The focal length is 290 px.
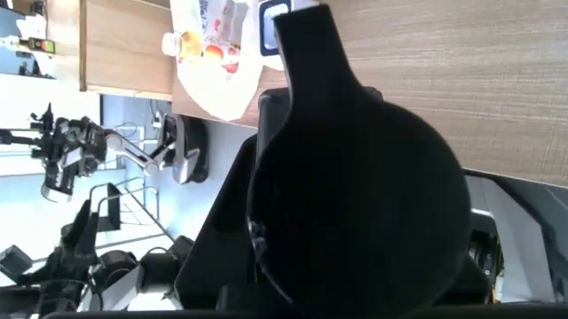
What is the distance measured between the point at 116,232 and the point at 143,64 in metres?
2.617

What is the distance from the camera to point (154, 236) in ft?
9.470

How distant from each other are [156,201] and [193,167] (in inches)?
49.90

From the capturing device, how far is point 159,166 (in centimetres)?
218.1

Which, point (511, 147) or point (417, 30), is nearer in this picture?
point (511, 147)

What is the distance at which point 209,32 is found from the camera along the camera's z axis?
644mm

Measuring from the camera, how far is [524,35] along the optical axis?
29.3 cm

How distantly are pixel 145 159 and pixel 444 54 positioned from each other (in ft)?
6.867

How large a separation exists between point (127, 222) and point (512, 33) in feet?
11.381

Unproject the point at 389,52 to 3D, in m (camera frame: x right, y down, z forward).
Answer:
(0.149, -0.149, 0.404)

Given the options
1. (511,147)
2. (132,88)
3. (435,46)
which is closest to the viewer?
(511,147)

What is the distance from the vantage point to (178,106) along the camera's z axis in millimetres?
960

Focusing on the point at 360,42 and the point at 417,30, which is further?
the point at 360,42

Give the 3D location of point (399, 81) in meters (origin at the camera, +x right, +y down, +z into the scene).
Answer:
(0.158, -0.106, 0.393)

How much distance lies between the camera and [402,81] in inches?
15.38

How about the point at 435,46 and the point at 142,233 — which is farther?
the point at 142,233

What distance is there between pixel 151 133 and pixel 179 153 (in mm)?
1016

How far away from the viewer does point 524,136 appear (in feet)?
0.972

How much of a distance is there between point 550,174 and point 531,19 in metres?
0.157

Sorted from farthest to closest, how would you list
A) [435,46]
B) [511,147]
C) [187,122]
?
1. [187,122]
2. [435,46]
3. [511,147]

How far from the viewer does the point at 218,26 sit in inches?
26.34

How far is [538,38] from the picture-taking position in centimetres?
28.6

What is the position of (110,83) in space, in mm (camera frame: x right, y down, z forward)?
(-533, -236, 890)
